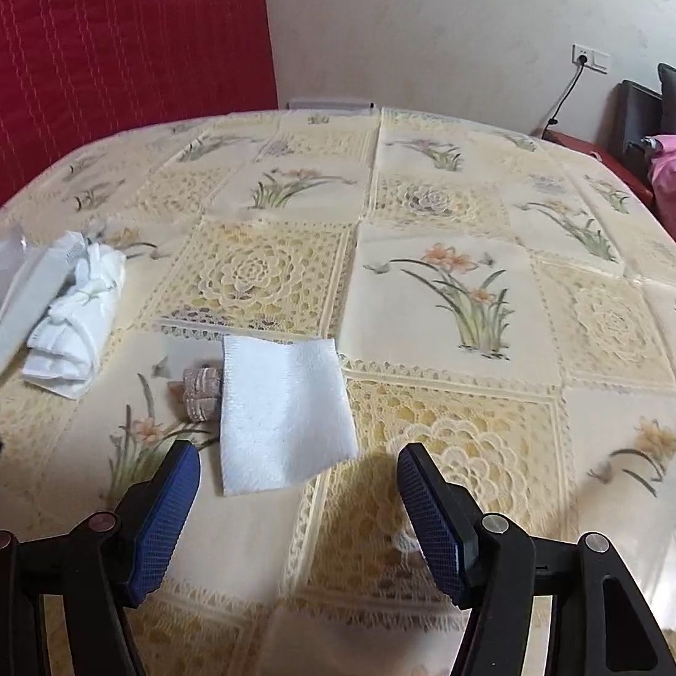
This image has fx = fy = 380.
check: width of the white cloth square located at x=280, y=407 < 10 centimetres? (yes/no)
yes

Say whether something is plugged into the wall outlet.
Yes, a black plug.

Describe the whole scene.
A gripper with black arms and blue pads reaches over a table covered in a cream and yellow cloth with a flower and lace pattern. A flat white piece of cloth, a small brownish ribbed object and a white bundle lie on it. Behind are a deep red surface, a pale wall with an outlet, and some dark furniture with pink fabric.

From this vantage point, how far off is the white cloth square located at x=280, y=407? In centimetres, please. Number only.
13.2

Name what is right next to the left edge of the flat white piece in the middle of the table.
A small brownish, ribbed object is next to its left edge.

